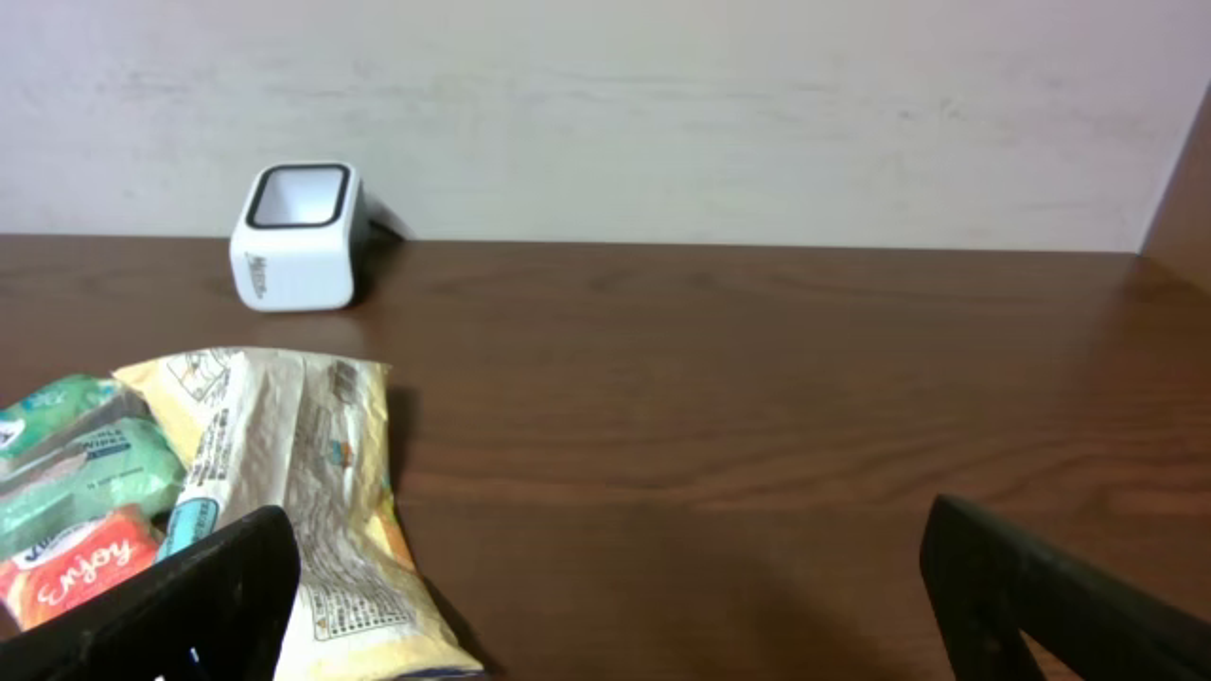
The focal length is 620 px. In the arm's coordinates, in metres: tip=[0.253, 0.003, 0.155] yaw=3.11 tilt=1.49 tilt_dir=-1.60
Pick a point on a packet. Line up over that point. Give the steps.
Packet: pixel (284, 422)
Spot straight below the gripper: below the picture
Offset right in the picture: about -0.139 m
Offset up in the picture: about 0.149 m
Picture right, in the arm's axes = (cos(yaw), sin(yaw)) = (cos(3.11), sin(3.11)) = (-1.000, 0.032)
Picture up, in the arm's axes = (-sin(yaw), cos(yaw)) = (-0.032, -1.000)
Move = offset right * picture right + offset up * picture up = -0.139 * (-1.000, 0.032) + 0.149 * (-0.032, -1.000) = (0.134, -0.153) m
Target = tip + move = (0.253, 0.003) + (0.134, -0.153) = (0.387, -0.150) m
Distance to move = sqrt(0.134^2 + (-0.153)^2) = 0.203 m
Lined up before moving (within 0.02 m)? 0.203 >= 0.02, so no
